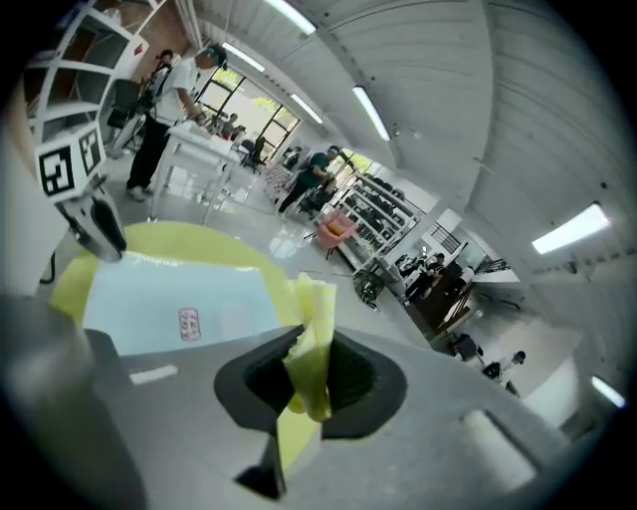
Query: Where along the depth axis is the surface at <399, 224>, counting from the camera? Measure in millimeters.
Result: 2814 mm
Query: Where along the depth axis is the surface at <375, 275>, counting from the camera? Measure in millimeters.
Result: 3088 mm
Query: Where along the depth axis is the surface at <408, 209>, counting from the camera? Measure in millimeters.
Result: 2672 mm
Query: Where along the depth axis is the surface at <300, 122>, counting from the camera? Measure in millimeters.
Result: 4210 mm
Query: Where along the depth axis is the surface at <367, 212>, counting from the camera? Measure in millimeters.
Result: 3287 mm
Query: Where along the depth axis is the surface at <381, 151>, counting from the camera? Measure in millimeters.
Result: 3380 mm
